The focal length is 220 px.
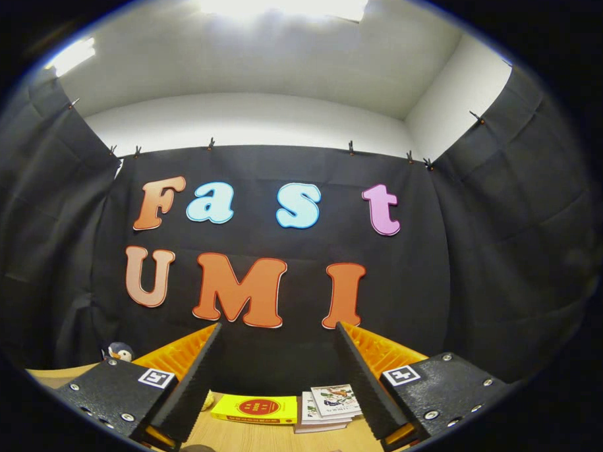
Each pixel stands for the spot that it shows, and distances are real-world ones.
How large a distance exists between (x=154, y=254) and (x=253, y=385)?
794 mm

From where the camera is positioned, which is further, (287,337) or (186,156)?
(186,156)

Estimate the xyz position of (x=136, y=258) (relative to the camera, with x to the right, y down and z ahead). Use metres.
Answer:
(-0.793, 0.173, 0.817)

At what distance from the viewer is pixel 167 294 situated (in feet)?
2.477

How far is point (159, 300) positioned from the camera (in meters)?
0.743

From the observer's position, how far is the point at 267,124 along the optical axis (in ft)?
6.089

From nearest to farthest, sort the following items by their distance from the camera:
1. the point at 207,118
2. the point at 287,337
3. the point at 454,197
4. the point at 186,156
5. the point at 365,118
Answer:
the point at 287,337 → the point at 454,197 → the point at 186,156 → the point at 207,118 → the point at 365,118

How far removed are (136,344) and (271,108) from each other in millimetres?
2512

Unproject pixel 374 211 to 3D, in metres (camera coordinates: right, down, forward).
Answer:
(0.340, -0.077, 0.963)

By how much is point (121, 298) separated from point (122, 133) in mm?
2119

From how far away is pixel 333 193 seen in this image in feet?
3.253

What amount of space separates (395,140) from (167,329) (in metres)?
2.707

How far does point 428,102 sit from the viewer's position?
180.0cm

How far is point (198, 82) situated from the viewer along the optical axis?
68.77 inches

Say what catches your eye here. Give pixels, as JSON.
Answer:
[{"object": "table", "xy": [248, 442]}]

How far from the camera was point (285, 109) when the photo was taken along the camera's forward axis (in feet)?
6.538

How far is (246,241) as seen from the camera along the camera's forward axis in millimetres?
872

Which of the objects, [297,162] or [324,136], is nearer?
[297,162]
